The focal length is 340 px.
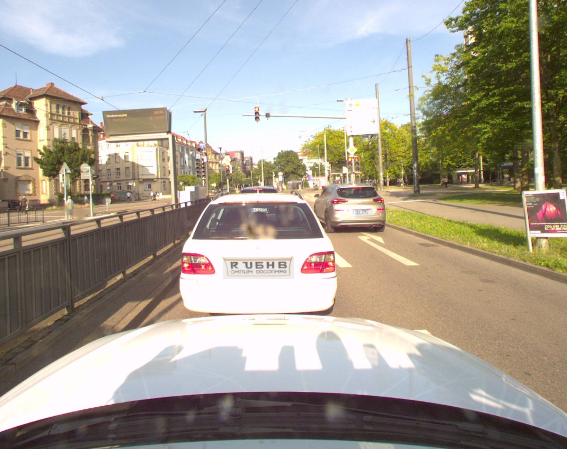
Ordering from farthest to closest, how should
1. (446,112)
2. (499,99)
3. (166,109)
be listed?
(446,112) → (499,99) → (166,109)

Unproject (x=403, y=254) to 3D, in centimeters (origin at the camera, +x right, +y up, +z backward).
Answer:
(260, -62, -778)

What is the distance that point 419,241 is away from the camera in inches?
377

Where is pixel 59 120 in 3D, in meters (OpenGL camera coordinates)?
(-32.70, 14.72, -45.05)

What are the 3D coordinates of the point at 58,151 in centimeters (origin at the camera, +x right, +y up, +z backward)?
(-2732, 859, -3788)

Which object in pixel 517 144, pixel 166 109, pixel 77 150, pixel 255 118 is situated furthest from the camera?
pixel 77 150

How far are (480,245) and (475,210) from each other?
7.58 meters

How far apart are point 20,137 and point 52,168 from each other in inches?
412

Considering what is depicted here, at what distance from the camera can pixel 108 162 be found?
74.5 metres

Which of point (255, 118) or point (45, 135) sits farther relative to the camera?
point (45, 135)

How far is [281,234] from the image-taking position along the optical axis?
138 inches

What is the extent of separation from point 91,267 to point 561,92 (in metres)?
17.3

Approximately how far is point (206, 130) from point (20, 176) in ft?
144

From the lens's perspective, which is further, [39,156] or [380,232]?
[39,156]

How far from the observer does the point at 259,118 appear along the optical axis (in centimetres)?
1852

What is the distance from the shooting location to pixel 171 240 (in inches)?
300

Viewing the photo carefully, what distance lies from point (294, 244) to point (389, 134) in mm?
50436

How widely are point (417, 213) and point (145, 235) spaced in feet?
37.6

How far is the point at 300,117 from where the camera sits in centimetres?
1887

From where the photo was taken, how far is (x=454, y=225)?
10.7 meters

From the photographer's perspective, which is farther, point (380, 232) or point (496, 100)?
point (496, 100)

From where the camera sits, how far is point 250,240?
136 inches

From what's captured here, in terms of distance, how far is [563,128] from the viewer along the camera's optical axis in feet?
49.8
